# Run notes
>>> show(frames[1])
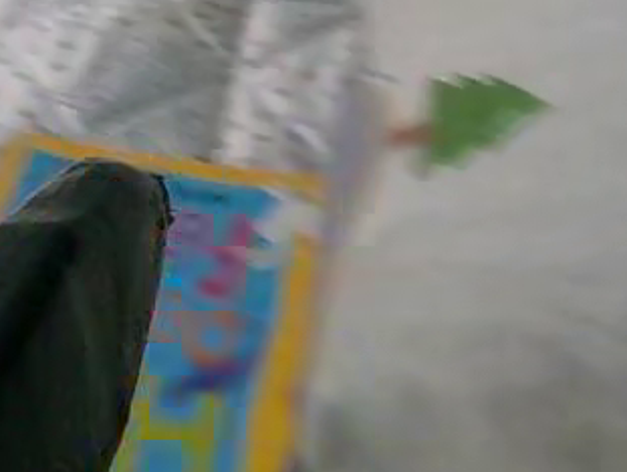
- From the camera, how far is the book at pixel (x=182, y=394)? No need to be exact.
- around 13 in
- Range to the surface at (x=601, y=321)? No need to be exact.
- around 9 in
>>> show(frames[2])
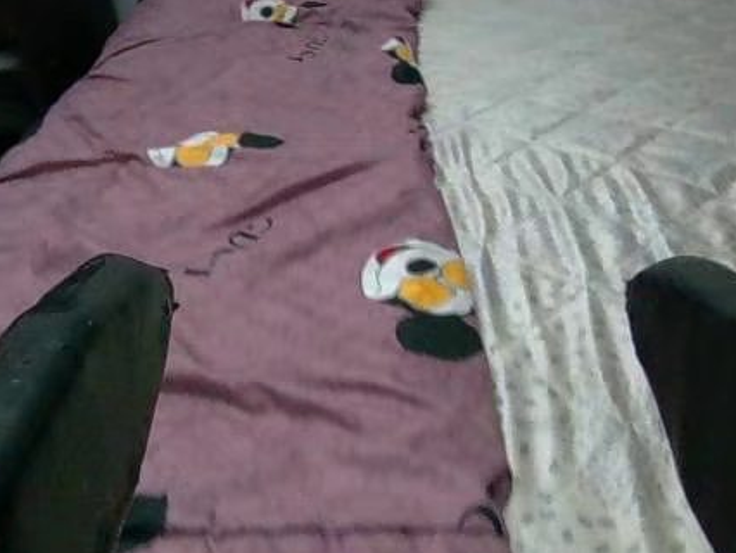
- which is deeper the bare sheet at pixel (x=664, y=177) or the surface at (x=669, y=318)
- the bare sheet at pixel (x=664, y=177)
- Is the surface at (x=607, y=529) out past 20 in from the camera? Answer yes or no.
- no
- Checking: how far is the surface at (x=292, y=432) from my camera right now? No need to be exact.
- around 15 in
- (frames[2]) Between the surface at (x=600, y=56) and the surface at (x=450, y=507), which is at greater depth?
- the surface at (x=600, y=56)
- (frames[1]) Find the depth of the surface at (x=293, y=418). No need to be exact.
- around 13 in
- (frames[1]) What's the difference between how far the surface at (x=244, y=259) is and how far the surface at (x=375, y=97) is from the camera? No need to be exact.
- around 2 in
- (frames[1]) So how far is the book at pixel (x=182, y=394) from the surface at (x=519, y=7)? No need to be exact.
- around 8 in
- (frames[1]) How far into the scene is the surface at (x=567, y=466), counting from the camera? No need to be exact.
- around 9 in
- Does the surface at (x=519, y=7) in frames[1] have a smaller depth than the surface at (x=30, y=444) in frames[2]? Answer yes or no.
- no
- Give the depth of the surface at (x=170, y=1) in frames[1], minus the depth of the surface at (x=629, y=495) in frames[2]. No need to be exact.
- 5 in
